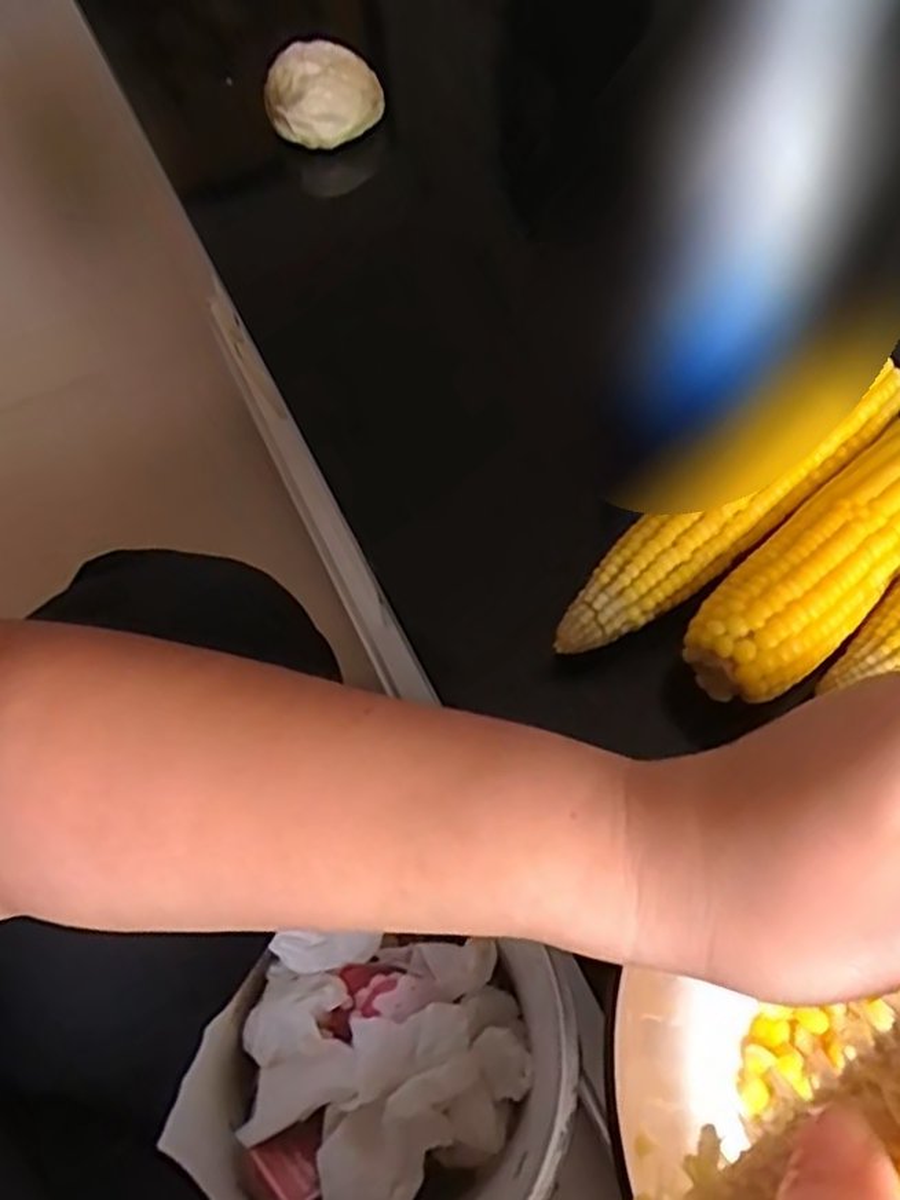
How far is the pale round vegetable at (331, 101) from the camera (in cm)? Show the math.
Edge pixels: (264, 96), (385, 96)
Actual size ≈ 7.9 cm
Size in the image = 385 − 264 = 121 px
Focal length ≈ 800 px
Distance = focal length × actual size / size in the image = 800 × 7.9 / 121 = 52.2 cm
